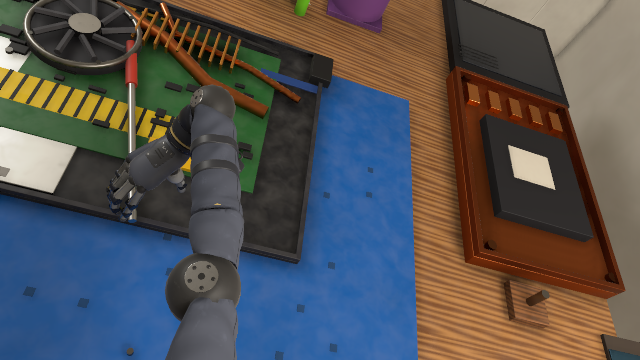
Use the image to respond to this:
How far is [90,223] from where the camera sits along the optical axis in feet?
3.047

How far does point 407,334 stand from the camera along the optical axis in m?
1.026

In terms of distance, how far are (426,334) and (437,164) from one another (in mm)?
515

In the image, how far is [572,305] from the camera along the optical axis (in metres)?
1.247

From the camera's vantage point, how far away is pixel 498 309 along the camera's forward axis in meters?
1.160

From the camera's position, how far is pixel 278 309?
960 mm

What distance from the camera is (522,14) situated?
2.647m

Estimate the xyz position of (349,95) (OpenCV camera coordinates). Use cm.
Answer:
(8.7, -25.0, 139.2)

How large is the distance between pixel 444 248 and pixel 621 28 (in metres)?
1.958

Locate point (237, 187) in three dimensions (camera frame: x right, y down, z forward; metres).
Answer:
(-0.119, 0.011, 0.678)

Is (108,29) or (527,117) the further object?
(527,117)

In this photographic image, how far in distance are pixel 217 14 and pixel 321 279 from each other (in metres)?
0.869

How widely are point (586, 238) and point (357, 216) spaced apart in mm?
680

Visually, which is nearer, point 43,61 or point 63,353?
point 63,353

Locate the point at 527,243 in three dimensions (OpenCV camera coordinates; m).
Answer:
(0.557, 0.170, 1.261)

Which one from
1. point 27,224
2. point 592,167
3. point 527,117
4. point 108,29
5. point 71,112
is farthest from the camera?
point 592,167

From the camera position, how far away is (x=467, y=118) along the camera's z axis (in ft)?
4.838

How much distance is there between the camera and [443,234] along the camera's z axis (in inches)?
48.56

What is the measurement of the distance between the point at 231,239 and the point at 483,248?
761mm

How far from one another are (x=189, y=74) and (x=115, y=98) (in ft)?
0.648

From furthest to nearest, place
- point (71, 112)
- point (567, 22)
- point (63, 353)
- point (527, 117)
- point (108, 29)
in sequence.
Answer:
1. point (567, 22)
2. point (527, 117)
3. point (108, 29)
4. point (71, 112)
5. point (63, 353)

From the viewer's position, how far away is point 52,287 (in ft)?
2.766
